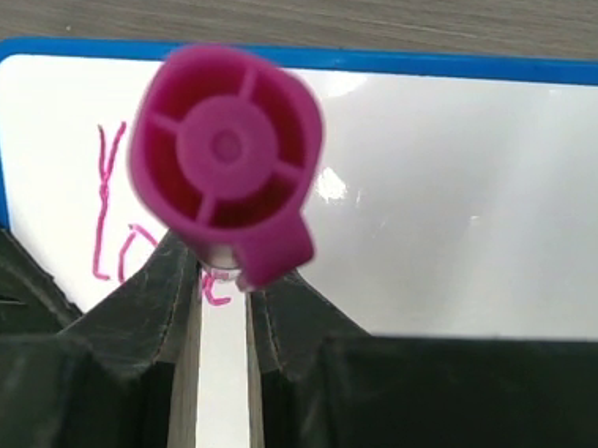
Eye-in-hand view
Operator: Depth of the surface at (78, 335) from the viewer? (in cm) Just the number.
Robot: 8.0
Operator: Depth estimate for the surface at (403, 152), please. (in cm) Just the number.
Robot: 17.5
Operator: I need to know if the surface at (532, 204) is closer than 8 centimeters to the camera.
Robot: No.
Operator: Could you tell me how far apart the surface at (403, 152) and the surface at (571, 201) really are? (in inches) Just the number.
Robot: 1.8
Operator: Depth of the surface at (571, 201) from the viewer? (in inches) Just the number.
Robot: 6.6
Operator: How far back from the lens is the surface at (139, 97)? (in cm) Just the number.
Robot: 19.8
